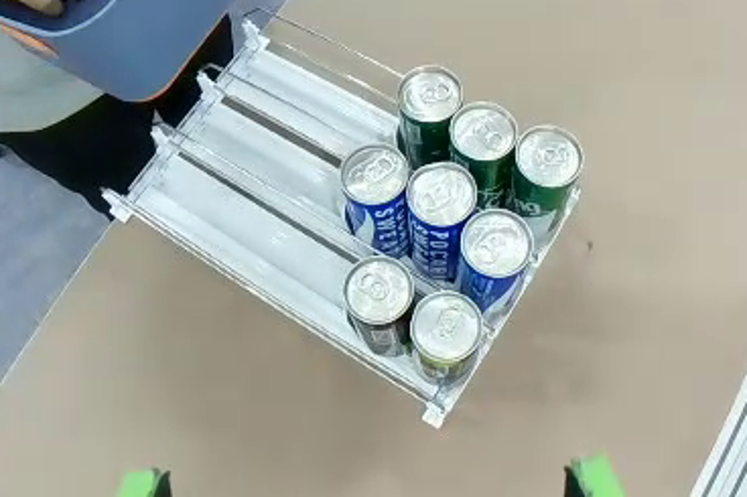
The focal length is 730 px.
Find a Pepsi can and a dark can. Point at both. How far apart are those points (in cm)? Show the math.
Pepsi can: pixel (374, 173), depth: about 53.6 cm
Dark can: pixel (378, 285), depth: about 52.4 cm
Difference in the image plane: about 8.2 cm
Depth difference = 53.6 - 52.4 = 1.2 cm
Straight-line distance = sqrt(difference in the image plane^2 + depth difference^2) = sqrt(8.2^2 + 1.2^2) = 8.3 cm
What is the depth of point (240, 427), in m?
0.620
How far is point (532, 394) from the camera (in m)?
0.610
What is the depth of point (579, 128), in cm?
69.0
